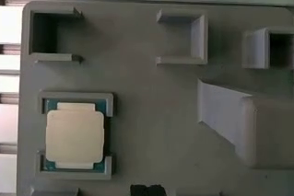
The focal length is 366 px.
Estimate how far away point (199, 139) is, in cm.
28.7
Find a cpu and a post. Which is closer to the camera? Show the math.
Cpu: at (75, 135), depth ~ 27.1 cm
Post: at (259, 128), depth ~ 15.0 cm
Comparison: 15.0 < 27.1
Answer: post
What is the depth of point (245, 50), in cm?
28.7
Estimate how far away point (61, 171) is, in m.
0.273
